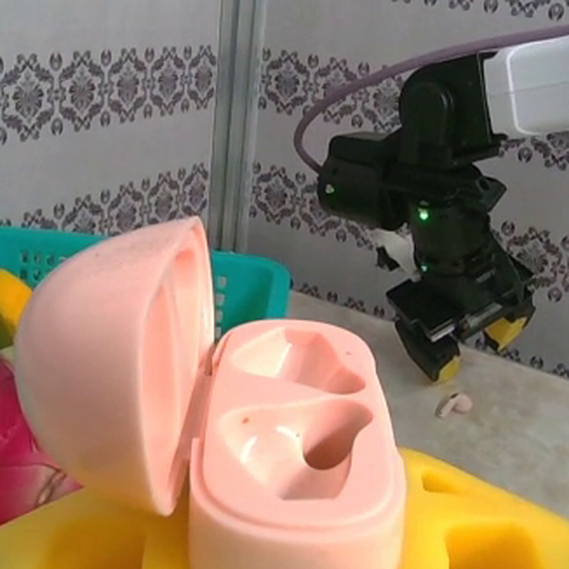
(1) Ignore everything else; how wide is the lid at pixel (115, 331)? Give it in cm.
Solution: Roughly 2 centimeters.
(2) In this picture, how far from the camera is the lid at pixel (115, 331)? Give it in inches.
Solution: Roughly 3 inches.
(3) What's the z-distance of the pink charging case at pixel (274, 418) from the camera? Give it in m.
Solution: Roughly 0.08 meters.
